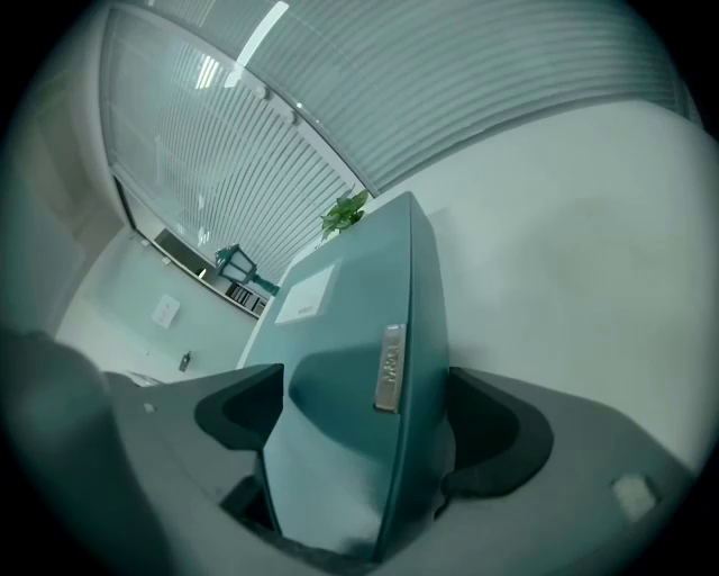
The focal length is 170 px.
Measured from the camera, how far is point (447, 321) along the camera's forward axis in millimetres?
118

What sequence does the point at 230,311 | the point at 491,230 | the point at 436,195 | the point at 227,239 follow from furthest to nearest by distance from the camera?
1. the point at 230,311
2. the point at 227,239
3. the point at 436,195
4. the point at 491,230

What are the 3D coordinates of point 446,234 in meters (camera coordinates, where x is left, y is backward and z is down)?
(-0.091, -0.168, -0.054)

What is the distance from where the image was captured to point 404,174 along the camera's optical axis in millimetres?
362

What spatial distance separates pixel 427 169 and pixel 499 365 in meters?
0.365

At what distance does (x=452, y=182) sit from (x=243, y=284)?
0.416m

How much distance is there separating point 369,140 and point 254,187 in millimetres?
388

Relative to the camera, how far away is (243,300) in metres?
1.881

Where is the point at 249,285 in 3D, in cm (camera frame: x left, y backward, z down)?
(75.0, -101.6, 0.7)

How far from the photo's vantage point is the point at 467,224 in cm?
15.5

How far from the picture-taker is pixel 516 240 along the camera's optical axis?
109mm

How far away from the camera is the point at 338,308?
113 millimetres

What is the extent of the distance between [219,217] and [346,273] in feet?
2.638

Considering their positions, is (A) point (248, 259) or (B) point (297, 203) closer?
(A) point (248, 259)

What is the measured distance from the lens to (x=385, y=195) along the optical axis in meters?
0.365

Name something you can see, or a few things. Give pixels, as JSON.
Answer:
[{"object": "folder", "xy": [360, 381]}]

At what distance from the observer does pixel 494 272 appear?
4.39 inches

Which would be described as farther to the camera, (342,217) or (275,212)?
(275,212)
